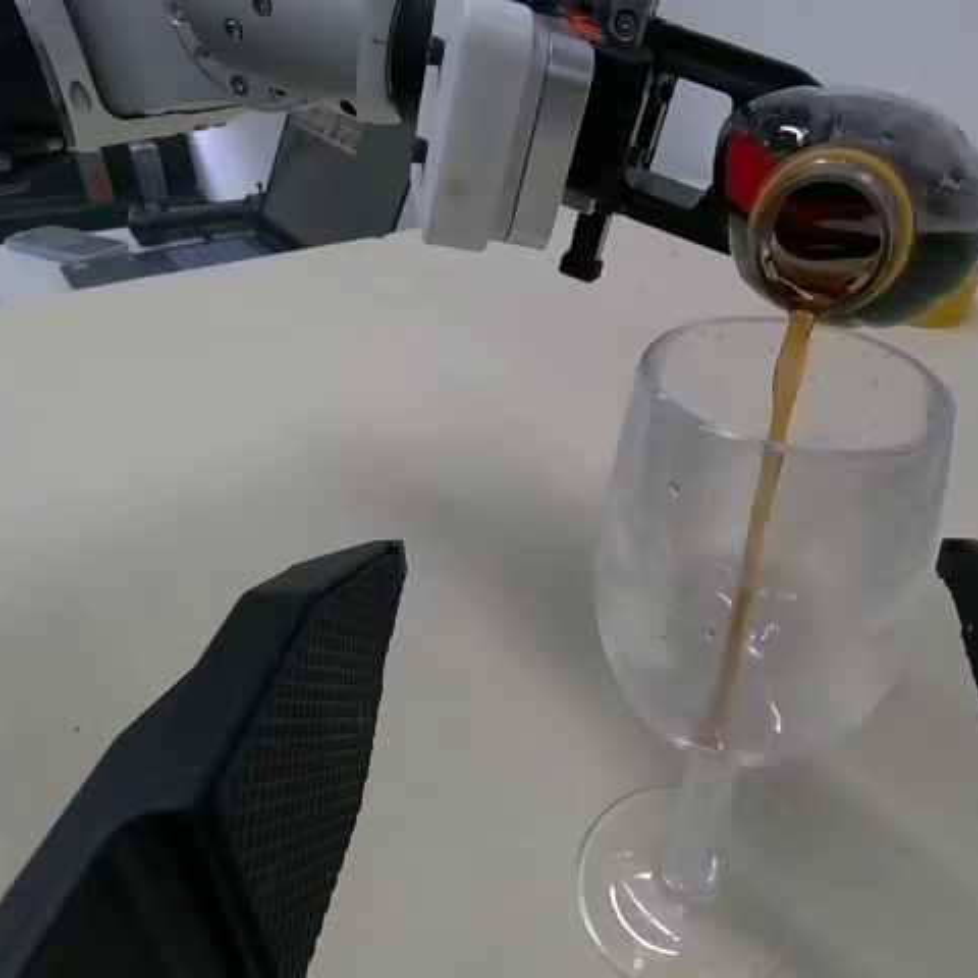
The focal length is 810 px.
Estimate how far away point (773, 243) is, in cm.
15.2
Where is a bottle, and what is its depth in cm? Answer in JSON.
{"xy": [860, 204], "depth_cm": 14.2}
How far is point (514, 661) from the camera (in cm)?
31.5
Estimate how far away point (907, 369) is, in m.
0.157
